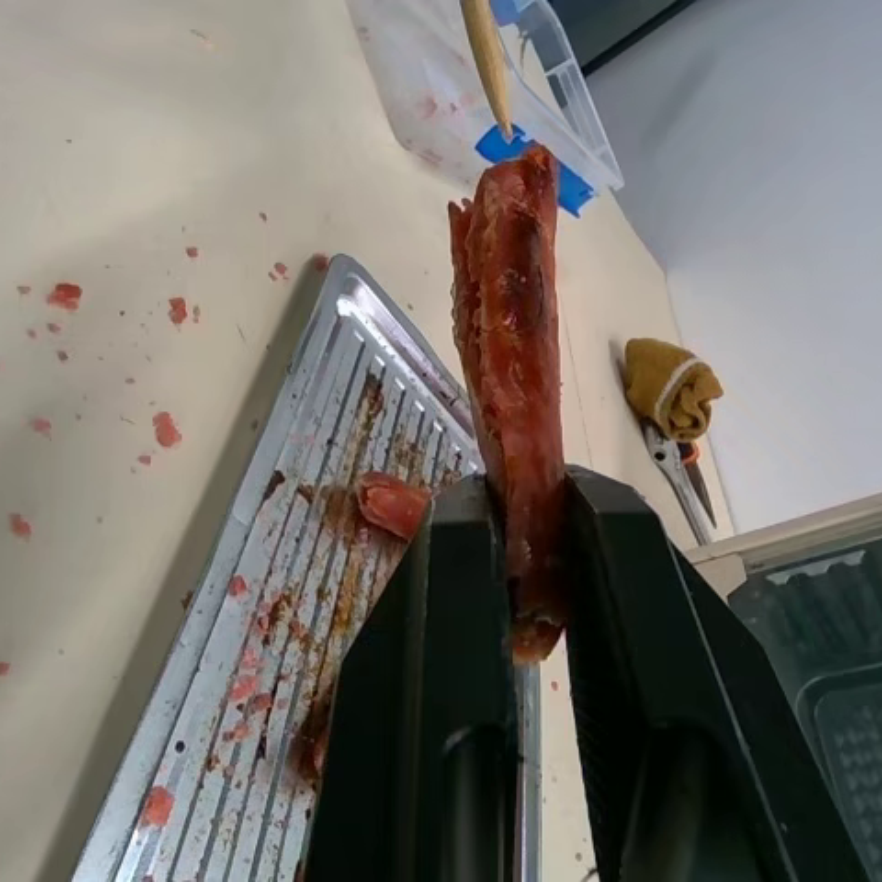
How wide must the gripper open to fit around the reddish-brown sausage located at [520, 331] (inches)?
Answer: 0.4in
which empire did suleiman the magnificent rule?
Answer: the ottoman empire
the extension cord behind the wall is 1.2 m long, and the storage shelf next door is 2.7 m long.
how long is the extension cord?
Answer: the extension cord is 1.2 m long.
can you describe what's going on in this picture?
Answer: a black gripper is holding up a torn, reddish piece of what looks like sausage over a messy ridged metal tray. the pale work surface is dotted with little red crumbs. a clear plastic container with blue clips, a rolled mustard-colored cloth and some tools are further back.
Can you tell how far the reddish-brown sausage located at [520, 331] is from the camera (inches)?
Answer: 3.6in
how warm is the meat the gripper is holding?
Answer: i can't tell its temperature from a photo.
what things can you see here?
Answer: a black gripper, reddish sausage-like pieces, a ridged metal tray, red crumbs, a clear container with blue clips, a wooden stick, a rolled mustard cloth, some tools and a dark bin.
